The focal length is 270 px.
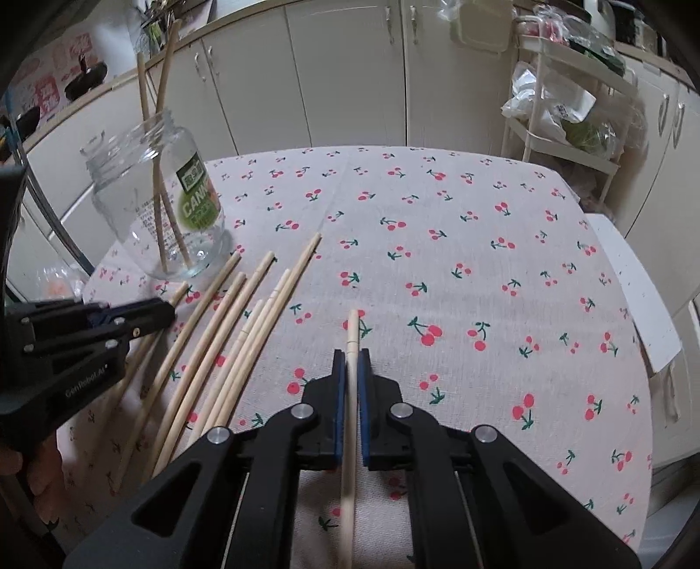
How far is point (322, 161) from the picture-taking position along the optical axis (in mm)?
254

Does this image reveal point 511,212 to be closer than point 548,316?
No

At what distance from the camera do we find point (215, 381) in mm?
129

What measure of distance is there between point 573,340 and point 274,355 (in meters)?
0.17

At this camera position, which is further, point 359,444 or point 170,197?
point 170,197

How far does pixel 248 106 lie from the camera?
2.726 ft

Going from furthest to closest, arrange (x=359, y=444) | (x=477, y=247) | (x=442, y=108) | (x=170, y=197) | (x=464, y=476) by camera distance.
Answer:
(x=442, y=108)
(x=477, y=247)
(x=170, y=197)
(x=359, y=444)
(x=464, y=476)

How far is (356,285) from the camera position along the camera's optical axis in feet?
0.52

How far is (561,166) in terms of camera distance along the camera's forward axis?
58.9cm

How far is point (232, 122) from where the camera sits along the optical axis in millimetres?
902

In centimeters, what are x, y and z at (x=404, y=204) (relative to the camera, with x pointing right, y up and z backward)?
(4.1, 7.0, -19.9)

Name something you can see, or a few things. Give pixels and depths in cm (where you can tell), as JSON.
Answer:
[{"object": "white wire rack", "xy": [566, 152]}, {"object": "desk", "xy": [438, 228], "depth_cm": 18.0}]

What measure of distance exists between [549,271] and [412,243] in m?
0.10

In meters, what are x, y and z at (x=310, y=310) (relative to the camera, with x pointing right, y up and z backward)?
(-0.024, -0.010, -0.152)

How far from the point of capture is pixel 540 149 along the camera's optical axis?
0.51 meters

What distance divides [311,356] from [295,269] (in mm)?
62

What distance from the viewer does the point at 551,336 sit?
121mm
